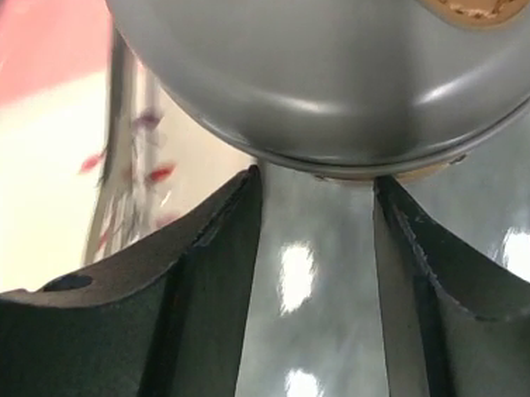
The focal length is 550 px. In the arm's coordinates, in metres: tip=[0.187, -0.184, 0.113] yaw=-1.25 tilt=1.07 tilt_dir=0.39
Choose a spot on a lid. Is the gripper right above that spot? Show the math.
Lid: at (281, 35)
Where the gripper would land: (316, 185)
Offset right in the picture: about 0.002 m
Offset up in the picture: about 0.022 m
Picture right, in the arm's axes = (cos(yaw), sin(yaw)) = (cos(-1.25), sin(-1.25)) = (0.315, -0.949)
Picture up, in the arm's axes = (-sin(yaw), cos(yaw)) = (0.949, 0.315)
Move = offset right * picture right + offset up * picture up = 0.002 * (0.315, -0.949) + 0.022 * (0.949, 0.315) = (0.022, 0.005) m
Goal = tip + move = (0.187, -0.184) + (0.022, 0.005) = (0.209, -0.179) m
Length of the move = sqrt(0.022^2 + 0.005^2) = 0.023 m
Lined up (within 0.02 m)? 0.023 >= 0.02, so no
